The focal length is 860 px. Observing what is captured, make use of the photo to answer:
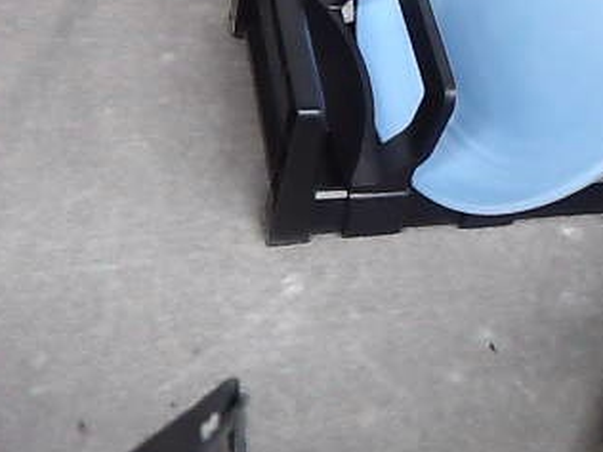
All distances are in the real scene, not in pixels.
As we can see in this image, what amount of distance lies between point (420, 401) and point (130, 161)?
146mm

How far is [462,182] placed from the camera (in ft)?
1.05

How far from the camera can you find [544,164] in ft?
0.95

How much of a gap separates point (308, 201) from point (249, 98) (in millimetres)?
77

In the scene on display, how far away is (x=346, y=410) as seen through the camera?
0.31m

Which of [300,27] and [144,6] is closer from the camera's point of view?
[300,27]

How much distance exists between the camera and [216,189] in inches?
13.80

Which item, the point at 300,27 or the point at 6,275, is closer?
the point at 300,27

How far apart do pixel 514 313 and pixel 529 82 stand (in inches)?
3.62

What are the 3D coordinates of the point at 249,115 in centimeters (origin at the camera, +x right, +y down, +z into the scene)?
(-2.2, -4.7, 37.3)

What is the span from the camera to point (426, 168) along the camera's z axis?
333 millimetres

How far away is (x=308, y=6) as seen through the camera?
0.37 meters

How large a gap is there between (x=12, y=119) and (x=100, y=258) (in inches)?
2.79

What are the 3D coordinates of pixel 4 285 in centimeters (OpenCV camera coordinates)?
(-10.0, 2.0, 31.7)

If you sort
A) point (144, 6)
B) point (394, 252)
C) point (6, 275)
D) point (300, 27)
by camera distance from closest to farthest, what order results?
1. point (300, 27)
2. point (6, 275)
3. point (394, 252)
4. point (144, 6)

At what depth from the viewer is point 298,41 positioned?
0.956 feet

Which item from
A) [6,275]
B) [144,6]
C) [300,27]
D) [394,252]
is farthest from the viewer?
[144,6]

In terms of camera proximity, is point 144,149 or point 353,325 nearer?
point 353,325

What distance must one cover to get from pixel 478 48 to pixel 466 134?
0.04m

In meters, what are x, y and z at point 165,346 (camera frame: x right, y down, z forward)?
(-0.047, 0.042, 0.314)

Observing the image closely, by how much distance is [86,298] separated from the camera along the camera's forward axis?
0.32 metres

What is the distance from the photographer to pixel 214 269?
0.33 meters

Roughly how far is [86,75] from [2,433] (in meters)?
0.15
